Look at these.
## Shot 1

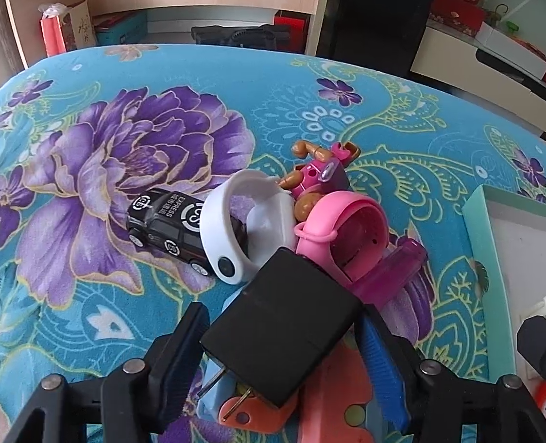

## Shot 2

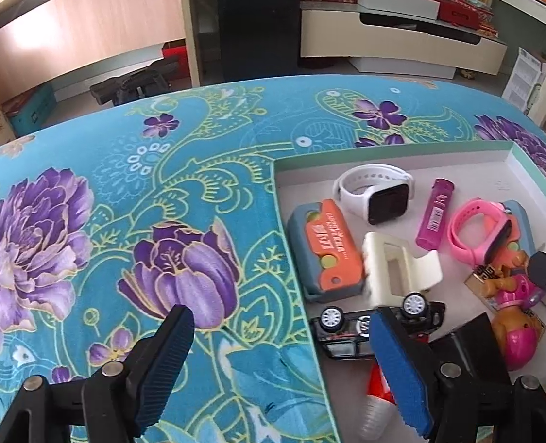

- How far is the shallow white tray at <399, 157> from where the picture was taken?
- Approximately 25.1 centimeters
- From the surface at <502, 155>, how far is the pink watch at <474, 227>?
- Approximately 13.4 centimeters
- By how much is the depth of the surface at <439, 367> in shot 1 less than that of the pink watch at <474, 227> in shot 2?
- 15.0 centimeters
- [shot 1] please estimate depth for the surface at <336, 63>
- Approximately 30.3 centimeters
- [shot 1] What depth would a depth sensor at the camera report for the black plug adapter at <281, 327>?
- Approximately 9.9 centimeters
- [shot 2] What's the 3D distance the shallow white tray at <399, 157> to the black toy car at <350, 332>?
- Approximately 17.6 centimeters
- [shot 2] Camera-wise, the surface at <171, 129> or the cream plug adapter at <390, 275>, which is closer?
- The cream plug adapter at <390, 275>
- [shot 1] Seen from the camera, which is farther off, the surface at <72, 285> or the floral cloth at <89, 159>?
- The floral cloth at <89, 159>
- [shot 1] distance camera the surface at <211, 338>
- Approximately 9.6 centimeters
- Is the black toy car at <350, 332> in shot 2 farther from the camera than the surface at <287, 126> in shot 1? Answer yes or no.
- No
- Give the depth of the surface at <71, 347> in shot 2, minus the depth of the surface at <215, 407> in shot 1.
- 5.8 centimeters
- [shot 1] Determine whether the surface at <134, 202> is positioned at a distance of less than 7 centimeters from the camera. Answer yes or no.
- No
